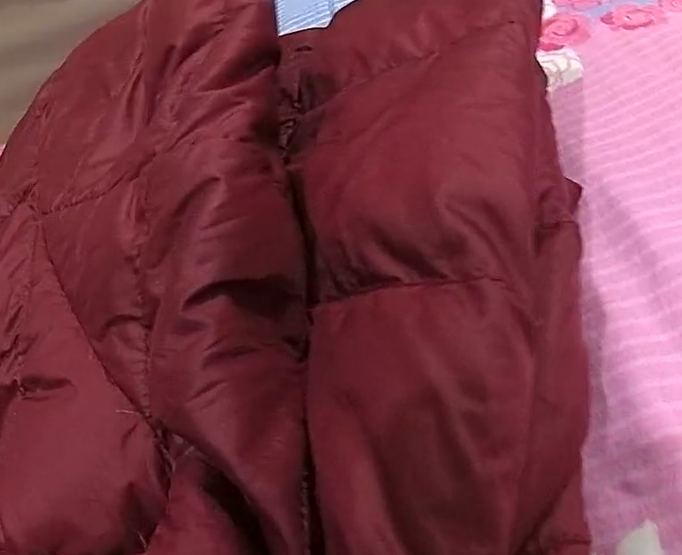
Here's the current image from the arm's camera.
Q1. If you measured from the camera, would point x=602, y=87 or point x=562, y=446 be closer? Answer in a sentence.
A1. Weighing point x=602, y=87 against point x=562, y=446 for camera distance, the nearer is point x=562, y=446.

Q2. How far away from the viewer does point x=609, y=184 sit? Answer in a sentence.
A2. The scene depth at point x=609, y=184 is 6.0 inches.

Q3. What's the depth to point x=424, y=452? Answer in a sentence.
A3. In this image, the depth of point x=424, y=452 is roughly 3.5 inches.

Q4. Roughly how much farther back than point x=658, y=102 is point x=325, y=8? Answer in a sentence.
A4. From the camera, point x=325, y=8 is more distant than point x=658, y=102 by 8.4 inches.

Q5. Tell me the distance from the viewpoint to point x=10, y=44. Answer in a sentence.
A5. From where the picture was taken, point x=10, y=44 is about 20.6 inches away.

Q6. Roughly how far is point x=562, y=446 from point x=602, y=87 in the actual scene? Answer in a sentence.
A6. Point x=562, y=446 and point x=602, y=87 are 5.9 inches apart.

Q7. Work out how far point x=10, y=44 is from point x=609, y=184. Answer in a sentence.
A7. The 3D distance between point x=10, y=44 and point x=609, y=184 comes to 25.3 inches.

